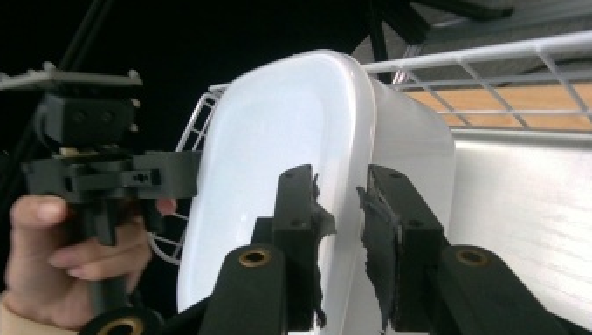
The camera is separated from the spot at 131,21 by 36 in.
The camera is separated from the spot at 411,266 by 3 in.
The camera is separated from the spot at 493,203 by 13 in.
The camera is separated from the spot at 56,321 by 11 in.
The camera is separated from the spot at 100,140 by 10 in.
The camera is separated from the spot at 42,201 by 8 in.
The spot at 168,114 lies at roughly 40 in from the camera.
